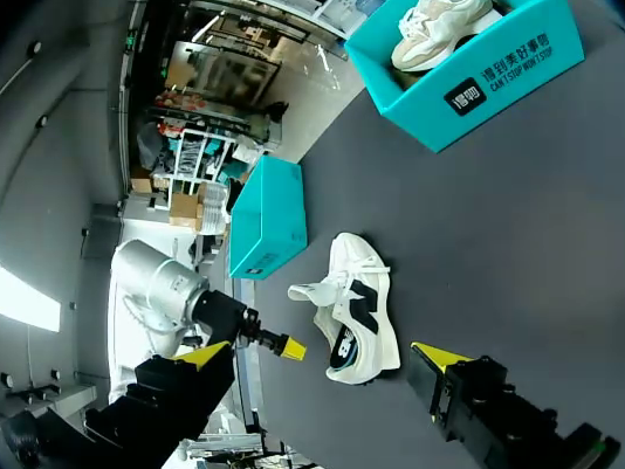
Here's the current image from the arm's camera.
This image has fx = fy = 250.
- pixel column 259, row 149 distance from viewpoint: 134 in
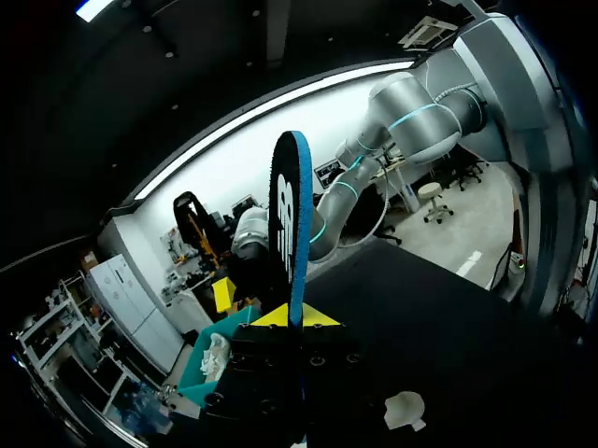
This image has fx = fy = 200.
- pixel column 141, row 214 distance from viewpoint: 116 in
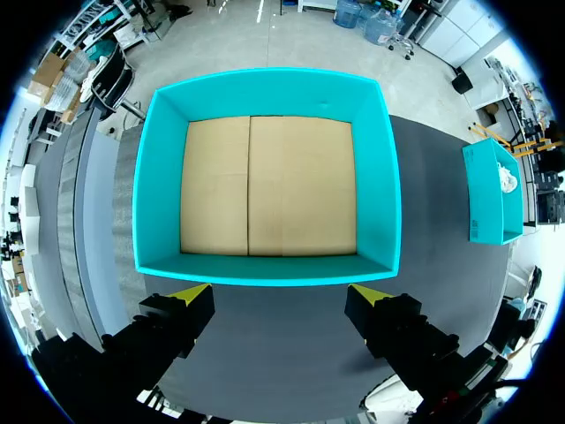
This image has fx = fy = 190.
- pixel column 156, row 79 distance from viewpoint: 24 in
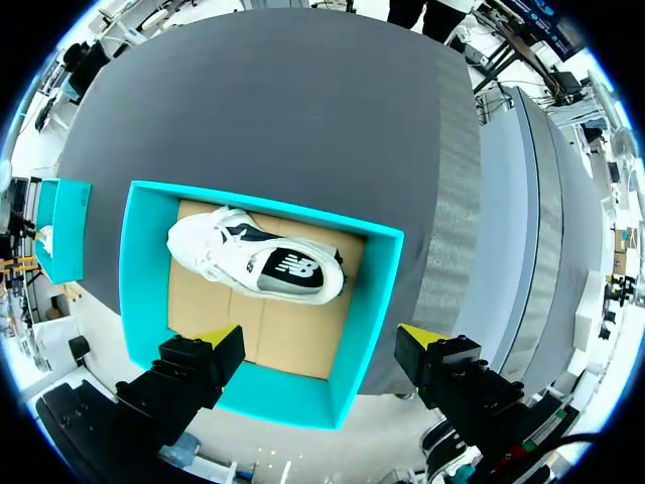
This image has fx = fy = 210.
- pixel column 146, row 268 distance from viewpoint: 11 in
